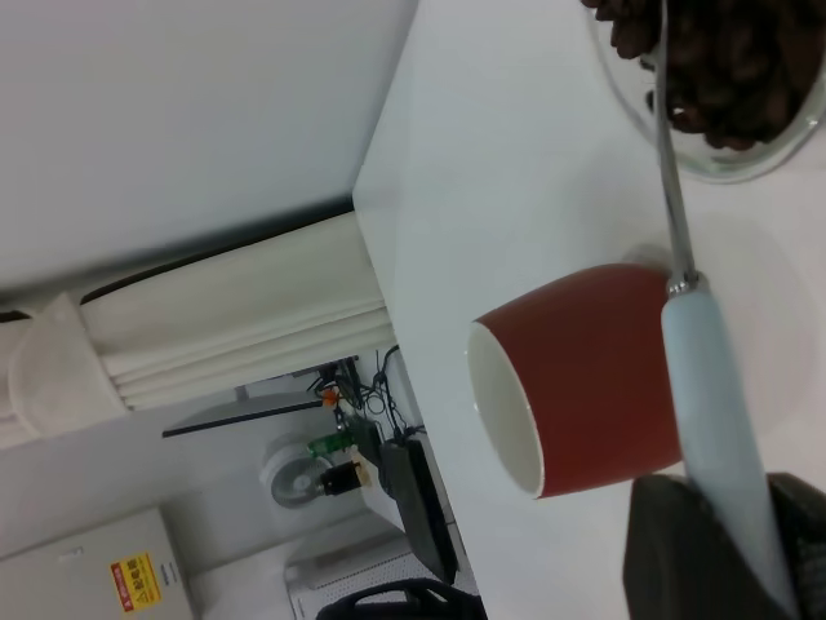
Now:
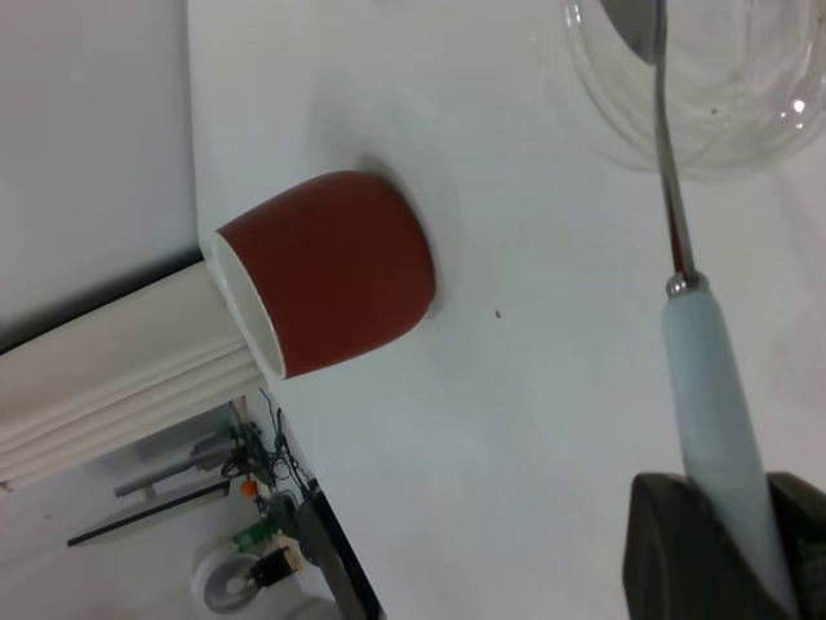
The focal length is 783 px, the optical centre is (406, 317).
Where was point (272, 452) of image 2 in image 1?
[369, 386]
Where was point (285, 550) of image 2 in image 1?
[357, 466]
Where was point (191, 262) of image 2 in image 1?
[339, 212]
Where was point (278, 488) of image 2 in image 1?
[365, 415]
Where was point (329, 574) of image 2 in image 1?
[406, 512]
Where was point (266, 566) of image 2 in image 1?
[336, 477]
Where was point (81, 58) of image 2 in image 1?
[298, 24]
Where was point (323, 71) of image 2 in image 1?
[620, 139]
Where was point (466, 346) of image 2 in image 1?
hidden
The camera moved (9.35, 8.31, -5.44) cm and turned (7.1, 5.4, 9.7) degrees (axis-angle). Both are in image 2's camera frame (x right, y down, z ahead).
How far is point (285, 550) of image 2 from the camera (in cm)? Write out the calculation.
In image 1: (357, 466)
Lens distortion: small
Corrected for the turn = (357, 466) rotated by (-7.1, -5.4, -9.7) degrees = (315, 584)
Parallax in y = 584 − 550 = 34 px
Pixels from centre = 584 − 317 = 267 px
Depth = (focal length × move down − pixels from centre × move ahead) / parallax = (783 × 8.31 − 267 × (-5.44)) / 34 = (6506.73 − (-1452.48)) / 34 = 7959.21 / 34 = 234.1 cm
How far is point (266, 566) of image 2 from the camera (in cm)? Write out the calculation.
In image 1: (336, 477)
Lens distortion: small
Corrected for the turn = (336, 477) rotated by (-7.1, -5.4, -9.7) degrees = (295, 600)
Parallax in y = 600 − 566 = 34 px
Pixels from centre = 600 − 317 = 283 px
Depth = (focal length × move down − pixels from centre × move ahead) / parallax = (783 × 8.31 − 283 × (-5.44)) / 34 = (6506.73 − (-1539.52)) / 34 = 8046.25 / 34 = 236.7 cm
